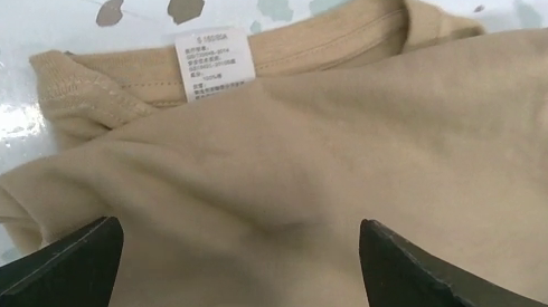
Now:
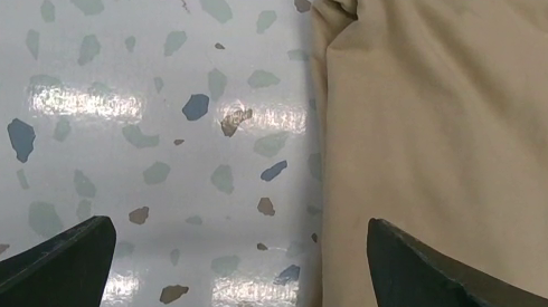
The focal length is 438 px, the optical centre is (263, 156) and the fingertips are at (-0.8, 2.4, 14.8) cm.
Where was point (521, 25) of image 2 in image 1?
[303, 123]
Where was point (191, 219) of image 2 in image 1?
out of view
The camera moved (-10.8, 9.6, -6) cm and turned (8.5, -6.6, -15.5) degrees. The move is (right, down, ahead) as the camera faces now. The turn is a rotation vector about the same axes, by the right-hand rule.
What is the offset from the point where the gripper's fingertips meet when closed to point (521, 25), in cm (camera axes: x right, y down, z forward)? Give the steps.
Same point in image 1: (303, 123)
Lens distortion: small
Corrected for the turn = (303, 123) rotated by (-8.5, 6.6, 15.5) degrees = (353, 206)
Parallax in y = 206 - 25 = 181 px
Pixels from centre = 206 - 156 = 50 px
Depth = (focal length * move down - pixels from centre * move ahead) / parallax = (438 * 9.6 - 50 * (-6)) / 181 = (4204.8 - (-300)) / 181 = 4504.8 / 181 = 24.9 cm
Right of the camera ~ 14.9 cm
Down from the camera ~ -7.6 cm
Offset = (right, down, depth) - fingertips = (14.9, -7.6, 24.9) - (-0.8, 2.4, 14.8) = (15.7, -10.0, 10.1) cm
Between the fingers? no
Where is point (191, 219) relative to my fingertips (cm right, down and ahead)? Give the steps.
Same point in image 1: out of view, so can't triangulate
Depth by eye ~ 23.0 cm
Right of the camera = (x - centre x) * depth / focal length = (191 - 263) * 23.0 / 438 = -3.8 cm
Down from the camera = (y - centre y) * depth / focal length = (219 - 156) * 23.0 / 438 = 3.3 cm
Offset = (right, down, depth) - fingertips = (-3.8, 3.3, 23.0) - (-0.8, 2.4, 14.8) = (-3.0, 0.9, 8.2) cm
Between the fingers? no
